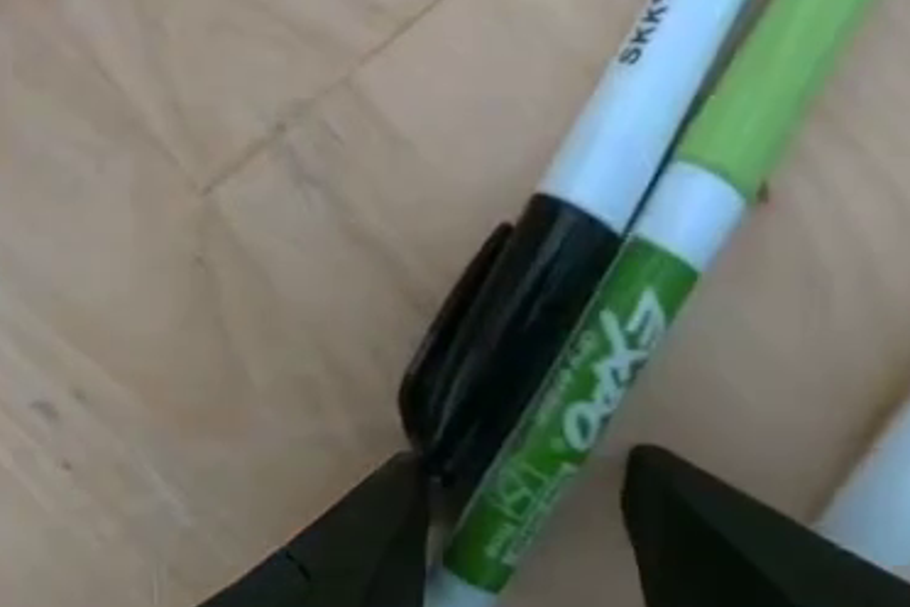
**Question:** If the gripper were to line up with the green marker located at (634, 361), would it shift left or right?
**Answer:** right

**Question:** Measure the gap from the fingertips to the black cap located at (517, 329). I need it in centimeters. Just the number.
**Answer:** 2.7

